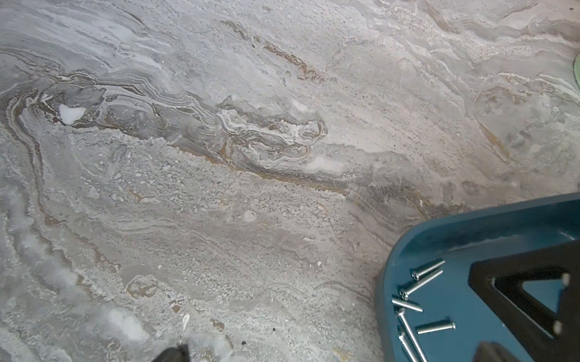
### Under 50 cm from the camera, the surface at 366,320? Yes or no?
Yes.

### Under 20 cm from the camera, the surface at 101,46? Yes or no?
No.

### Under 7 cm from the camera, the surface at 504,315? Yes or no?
No.

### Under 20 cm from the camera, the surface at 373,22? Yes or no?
No.

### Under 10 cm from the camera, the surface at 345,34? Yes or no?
No.

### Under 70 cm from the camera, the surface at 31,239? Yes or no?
Yes.

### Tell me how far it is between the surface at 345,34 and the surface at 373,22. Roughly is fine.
4 cm.

